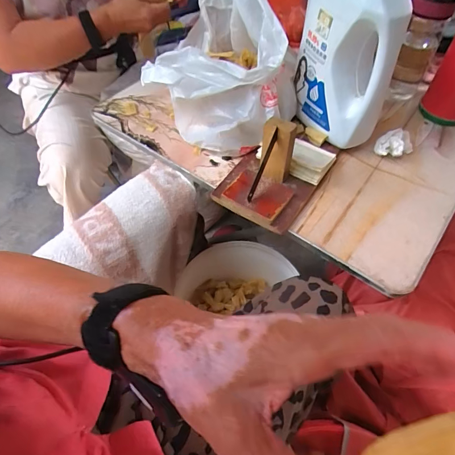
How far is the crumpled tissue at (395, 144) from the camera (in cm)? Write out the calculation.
Endpoints: (374, 146), (412, 146)
True size ≈ 6.0 cm
Size in pixels = 412 - 374 = 38 px
Focal length ≈ 350 px
Depth = focal length × true size / size in pixels = 350 × 6.0 / 38 = 55.3 cm
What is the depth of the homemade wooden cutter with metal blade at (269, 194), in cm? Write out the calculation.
Endpoints: (295, 124), (228, 210)
True size ≈ 14.4 cm
Size in pixels = √((295 - 228)² + (210 - 124)²) = 109 px
Depth = focal length × true size / size in pixels = 350 × 14.4 / 109 = 46.2 cm
